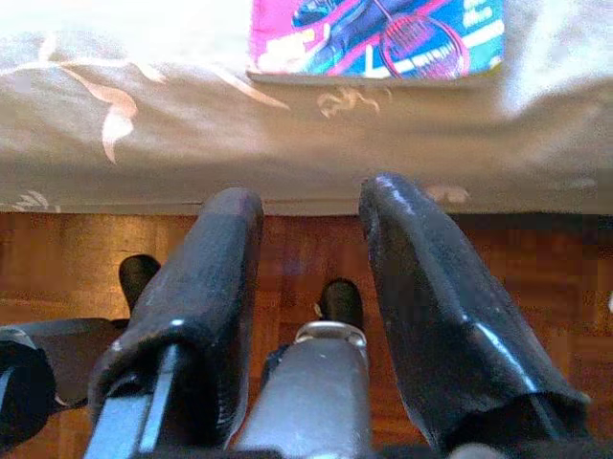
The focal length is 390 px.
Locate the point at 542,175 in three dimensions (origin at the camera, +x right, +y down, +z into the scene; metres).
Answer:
(0.188, -0.040, 0.295)

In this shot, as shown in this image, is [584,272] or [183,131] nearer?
[183,131]

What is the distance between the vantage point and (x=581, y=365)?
2.173ft

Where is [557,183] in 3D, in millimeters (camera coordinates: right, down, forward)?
(207, -35, 305)

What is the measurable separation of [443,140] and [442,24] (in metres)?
0.07

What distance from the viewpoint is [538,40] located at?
229 mm

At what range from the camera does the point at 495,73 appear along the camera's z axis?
23.5 centimetres

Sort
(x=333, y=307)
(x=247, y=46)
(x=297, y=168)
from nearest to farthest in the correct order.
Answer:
1. (x=247, y=46)
2. (x=297, y=168)
3. (x=333, y=307)

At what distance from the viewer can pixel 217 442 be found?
0.07m

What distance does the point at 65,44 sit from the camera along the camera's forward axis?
0.25 meters

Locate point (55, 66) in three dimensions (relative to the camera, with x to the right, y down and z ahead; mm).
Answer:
(-167, -109, 257)

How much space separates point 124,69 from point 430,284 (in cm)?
26.5

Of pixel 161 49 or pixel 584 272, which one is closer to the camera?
pixel 161 49

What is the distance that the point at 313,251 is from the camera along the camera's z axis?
0.69m

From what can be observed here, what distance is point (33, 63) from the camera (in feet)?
0.84

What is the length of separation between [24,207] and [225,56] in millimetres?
336

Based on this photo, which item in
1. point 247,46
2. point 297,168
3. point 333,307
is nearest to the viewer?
point 247,46

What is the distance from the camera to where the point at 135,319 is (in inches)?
2.38

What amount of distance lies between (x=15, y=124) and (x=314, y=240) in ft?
1.56

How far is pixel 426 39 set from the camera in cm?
23.2

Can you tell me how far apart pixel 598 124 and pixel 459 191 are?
4.33 inches

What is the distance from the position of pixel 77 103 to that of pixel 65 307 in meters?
0.58
